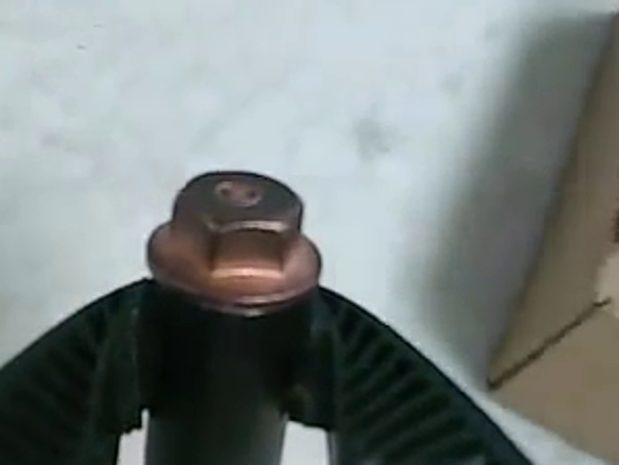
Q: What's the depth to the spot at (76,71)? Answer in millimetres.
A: 248 millimetres
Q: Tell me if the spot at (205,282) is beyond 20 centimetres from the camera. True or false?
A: false
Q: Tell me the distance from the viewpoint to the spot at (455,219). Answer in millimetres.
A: 253 millimetres
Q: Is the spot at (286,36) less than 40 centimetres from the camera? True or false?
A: true
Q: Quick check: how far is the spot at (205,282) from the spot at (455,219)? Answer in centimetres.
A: 14.9 centimetres
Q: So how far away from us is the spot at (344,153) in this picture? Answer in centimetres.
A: 25.5 centimetres
